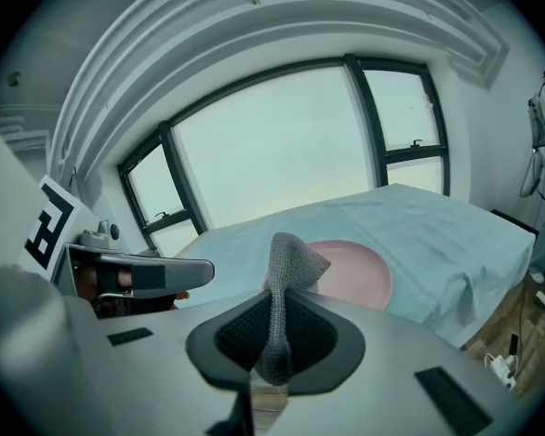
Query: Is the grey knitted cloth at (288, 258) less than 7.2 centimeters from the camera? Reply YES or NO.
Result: NO
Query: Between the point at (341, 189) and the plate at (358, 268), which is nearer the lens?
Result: the plate at (358, 268)
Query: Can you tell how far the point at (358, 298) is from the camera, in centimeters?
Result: 19.3 centimeters
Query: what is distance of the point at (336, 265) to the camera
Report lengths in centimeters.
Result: 29.4 centimeters
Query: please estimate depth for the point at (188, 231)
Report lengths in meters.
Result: 1.361 meters
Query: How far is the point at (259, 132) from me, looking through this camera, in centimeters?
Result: 103.8 centimeters
